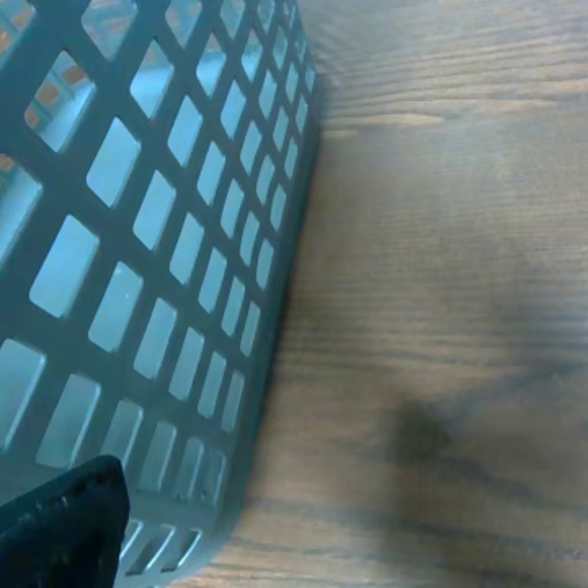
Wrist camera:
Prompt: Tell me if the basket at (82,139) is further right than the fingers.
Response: nope

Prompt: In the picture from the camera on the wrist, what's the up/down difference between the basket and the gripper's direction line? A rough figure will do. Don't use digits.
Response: up five centimetres

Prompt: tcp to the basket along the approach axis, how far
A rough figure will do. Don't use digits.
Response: seven centimetres

